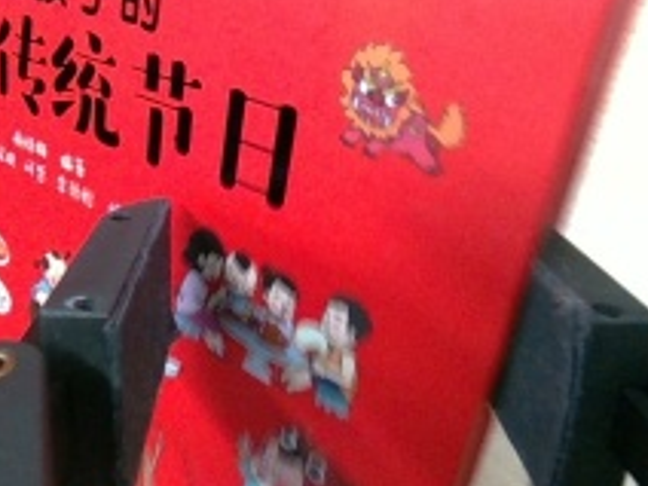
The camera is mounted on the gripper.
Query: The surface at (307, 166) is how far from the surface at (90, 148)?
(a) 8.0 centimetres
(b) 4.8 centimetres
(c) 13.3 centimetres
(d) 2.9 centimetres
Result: b
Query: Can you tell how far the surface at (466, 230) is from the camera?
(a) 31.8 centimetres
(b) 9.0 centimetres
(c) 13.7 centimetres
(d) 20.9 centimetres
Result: b
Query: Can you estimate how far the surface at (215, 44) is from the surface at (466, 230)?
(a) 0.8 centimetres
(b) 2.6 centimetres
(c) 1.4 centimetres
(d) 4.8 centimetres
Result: d
